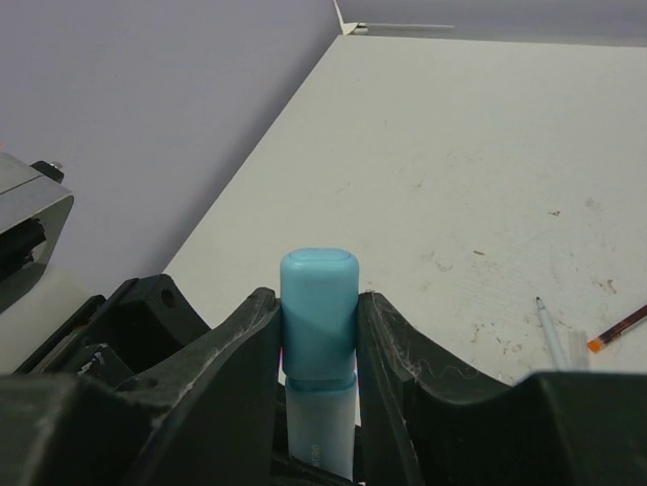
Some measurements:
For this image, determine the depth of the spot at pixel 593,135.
0.525 m
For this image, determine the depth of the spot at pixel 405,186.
0.579 m
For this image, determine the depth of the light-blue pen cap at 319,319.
0.132 m
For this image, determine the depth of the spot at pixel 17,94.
0.463 m
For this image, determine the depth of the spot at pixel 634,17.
0.598 m
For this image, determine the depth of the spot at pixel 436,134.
0.610 m
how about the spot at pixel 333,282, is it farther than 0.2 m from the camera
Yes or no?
No
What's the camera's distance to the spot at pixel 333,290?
0.131 m
